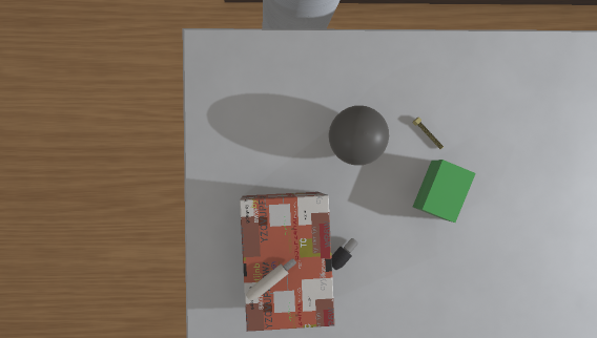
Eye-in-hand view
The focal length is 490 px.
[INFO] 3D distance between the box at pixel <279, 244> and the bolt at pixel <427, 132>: 8 inches.
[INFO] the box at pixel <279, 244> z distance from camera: 16 inches.
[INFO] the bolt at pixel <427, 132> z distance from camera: 19 inches.
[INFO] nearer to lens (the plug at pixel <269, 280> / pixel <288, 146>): The plug at pixel <269, 280>.
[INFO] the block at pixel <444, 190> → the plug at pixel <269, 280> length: 8 inches.
